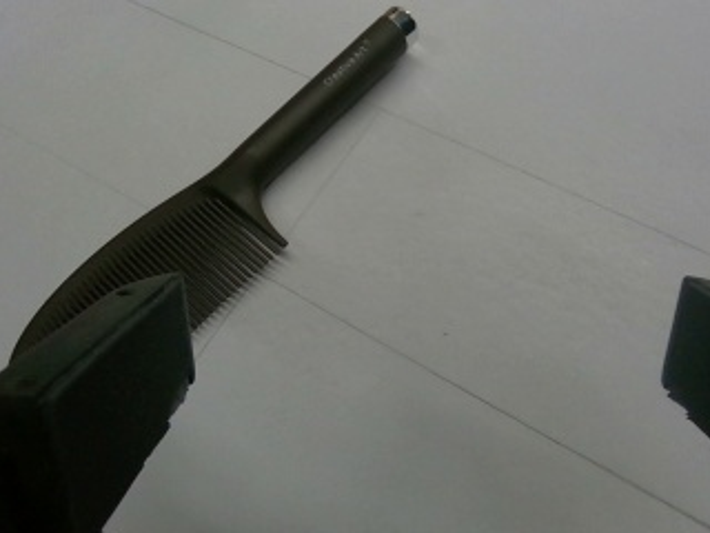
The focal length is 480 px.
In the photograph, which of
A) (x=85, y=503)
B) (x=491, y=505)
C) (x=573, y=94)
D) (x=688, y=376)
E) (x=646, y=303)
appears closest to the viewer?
(x=85, y=503)

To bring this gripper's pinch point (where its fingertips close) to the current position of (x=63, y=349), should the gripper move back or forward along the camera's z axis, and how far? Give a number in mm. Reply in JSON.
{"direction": "back", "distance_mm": 46}

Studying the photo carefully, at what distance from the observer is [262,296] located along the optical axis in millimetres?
186

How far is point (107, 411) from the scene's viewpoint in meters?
0.068

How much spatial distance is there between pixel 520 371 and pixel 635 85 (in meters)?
0.146

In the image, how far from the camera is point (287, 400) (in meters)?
0.170

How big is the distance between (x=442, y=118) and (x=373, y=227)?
6.2cm

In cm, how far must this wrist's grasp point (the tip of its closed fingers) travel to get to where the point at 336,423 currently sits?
7.5

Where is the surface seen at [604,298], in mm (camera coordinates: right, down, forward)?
(93, 12, 175)

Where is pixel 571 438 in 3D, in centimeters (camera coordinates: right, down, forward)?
(7.3, 5.8, 15.8)

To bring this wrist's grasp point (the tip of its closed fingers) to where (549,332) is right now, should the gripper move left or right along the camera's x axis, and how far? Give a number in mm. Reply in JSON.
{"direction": "right", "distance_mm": 56}

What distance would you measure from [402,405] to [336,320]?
3.9cm

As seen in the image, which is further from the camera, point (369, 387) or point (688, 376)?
point (369, 387)

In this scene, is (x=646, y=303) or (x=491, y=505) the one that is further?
(x=646, y=303)

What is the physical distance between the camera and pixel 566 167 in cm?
19.8

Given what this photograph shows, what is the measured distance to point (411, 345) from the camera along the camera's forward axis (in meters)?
0.174

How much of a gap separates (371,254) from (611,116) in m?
0.125

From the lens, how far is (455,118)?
0.213 m

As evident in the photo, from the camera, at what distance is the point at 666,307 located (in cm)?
17.2

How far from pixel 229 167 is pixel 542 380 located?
14.2cm

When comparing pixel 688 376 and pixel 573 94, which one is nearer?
pixel 688 376

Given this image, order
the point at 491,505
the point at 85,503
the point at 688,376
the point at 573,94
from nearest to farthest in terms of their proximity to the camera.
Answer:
the point at 85,503 → the point at 688,376 → the point at 491,505 → the point at 573,94

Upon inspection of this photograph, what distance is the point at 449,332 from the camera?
17.5cm

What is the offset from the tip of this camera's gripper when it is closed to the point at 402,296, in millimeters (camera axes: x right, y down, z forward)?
(3, 5, 70)

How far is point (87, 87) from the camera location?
0.236 meters

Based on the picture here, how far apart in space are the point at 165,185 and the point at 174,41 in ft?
0.280

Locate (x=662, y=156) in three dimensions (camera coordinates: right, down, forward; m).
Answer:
(0.131, -0.047, 0.197)
